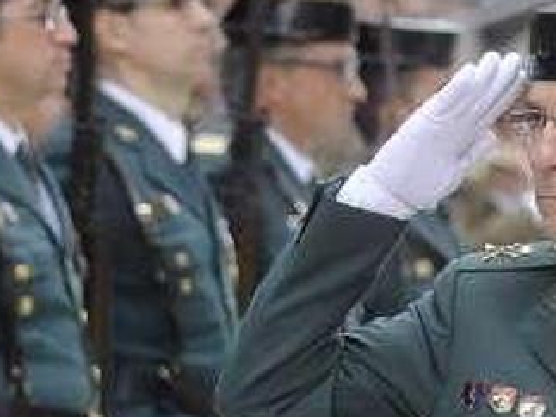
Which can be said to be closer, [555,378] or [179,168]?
[555,378]

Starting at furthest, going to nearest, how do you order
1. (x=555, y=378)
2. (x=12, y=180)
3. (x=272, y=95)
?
(x=272, y=95)
(x=12, y=180)
(x=555, y=378)

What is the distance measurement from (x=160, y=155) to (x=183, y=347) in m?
0.47

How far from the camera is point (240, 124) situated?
10.0 m

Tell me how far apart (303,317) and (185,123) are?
3.99 meters

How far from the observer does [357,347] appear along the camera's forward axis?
5.74 m

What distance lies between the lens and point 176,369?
911cm

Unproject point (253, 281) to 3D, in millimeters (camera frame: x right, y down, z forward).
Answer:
(-60, 184, 9973)

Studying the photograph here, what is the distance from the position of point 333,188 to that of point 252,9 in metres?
4.57

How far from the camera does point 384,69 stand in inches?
439

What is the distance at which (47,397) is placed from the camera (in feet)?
27.7

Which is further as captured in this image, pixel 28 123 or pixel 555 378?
pixel 28 123

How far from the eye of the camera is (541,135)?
5.59 meters

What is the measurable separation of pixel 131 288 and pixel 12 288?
0.78m

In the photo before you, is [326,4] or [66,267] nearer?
[66,267]

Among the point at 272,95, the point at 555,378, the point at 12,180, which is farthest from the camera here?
the point at 272,95

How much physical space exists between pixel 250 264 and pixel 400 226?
434cm

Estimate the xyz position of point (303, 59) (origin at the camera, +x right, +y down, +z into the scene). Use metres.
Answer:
(0.07, -0.39, 10.35)

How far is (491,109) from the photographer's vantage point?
18.4 feet

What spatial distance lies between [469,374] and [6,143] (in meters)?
3.12

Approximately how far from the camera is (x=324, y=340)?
18.6ft

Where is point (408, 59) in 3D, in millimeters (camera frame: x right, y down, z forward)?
(369, -419, 11183)

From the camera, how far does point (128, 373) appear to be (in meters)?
9.13
